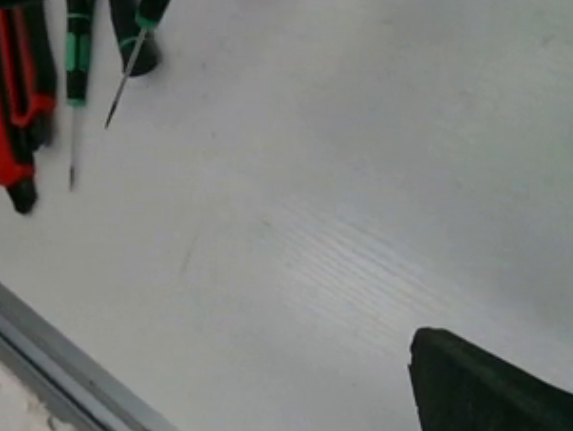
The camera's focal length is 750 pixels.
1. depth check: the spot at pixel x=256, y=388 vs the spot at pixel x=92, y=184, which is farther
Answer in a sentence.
The spot at pixel x=92, y=184 lies farther out.
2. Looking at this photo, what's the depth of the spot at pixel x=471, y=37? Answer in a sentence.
It's roughly 0.304 meters from the lens.
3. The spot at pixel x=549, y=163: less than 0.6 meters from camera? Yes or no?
yes
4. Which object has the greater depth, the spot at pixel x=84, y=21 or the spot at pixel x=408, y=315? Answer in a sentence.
That's the spot at pixel x=84, y=21.
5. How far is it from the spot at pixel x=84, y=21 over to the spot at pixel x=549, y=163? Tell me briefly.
Just about 0.258 meters.
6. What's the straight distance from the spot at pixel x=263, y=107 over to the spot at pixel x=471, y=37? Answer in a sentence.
I get 0.098 meters.
